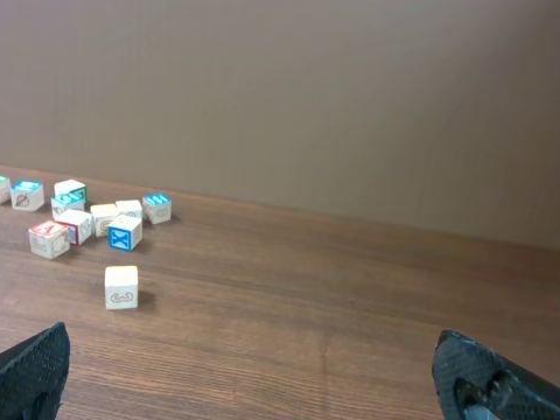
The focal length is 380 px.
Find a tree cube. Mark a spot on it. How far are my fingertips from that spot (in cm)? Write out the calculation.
Where the fingertips would meet: at (251, 347), depth ~ 9.5 cm
Tree cube: at (47, 233), depth ~ 41.8 cm
Forward = object depth - fingertip depth = 41.8 - 9.5 = 32.3 cm
Right of the fingertips ~ -22.7 cm
Down from the fingertips ~ -0.7 cm
Straight-line distance = sqrt(forward**2 + right**2 + down**2) = sqrt(32.3**2 + (-22.7)**2 + (-0.7)**2) = 39.5 cm
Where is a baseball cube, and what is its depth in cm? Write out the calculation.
Position in the image: (28, 198)
Edge pixels: (27, 181), (27, 210)
Size in the image = 210 - 181 = 29 px
Physical size ~ 4.0 cm
Depth = focal length * physical size / size in the image = 380 * 4.0 / 29 = 52.4 cm
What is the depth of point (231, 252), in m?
0.490
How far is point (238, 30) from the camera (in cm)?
53.6
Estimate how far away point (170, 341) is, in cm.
34.2
